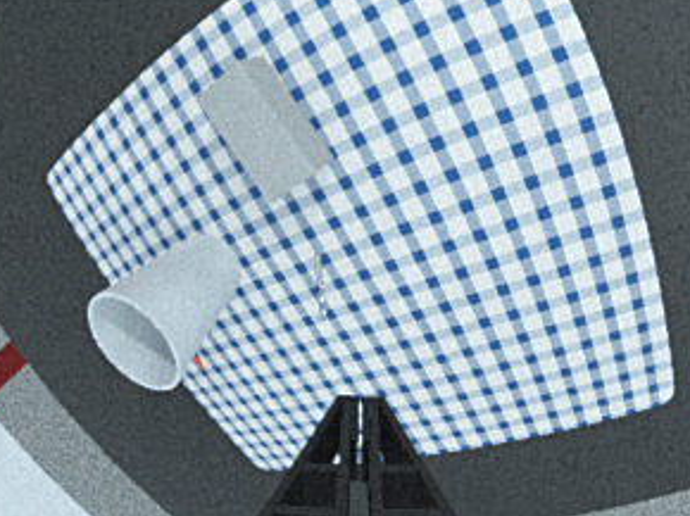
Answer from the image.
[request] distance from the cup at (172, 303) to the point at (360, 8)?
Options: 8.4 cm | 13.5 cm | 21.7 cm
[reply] 21.7 cm
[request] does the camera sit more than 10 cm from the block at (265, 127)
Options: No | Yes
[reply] Yes
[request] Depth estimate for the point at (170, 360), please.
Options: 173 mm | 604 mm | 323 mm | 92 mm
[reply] 323 mm
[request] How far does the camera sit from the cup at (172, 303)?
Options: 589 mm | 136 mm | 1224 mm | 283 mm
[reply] 283 mm
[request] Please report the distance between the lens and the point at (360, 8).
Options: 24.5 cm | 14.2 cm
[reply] 24.5 cm
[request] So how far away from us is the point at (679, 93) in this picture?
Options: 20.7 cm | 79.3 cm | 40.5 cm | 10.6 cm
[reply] 20.7 cm
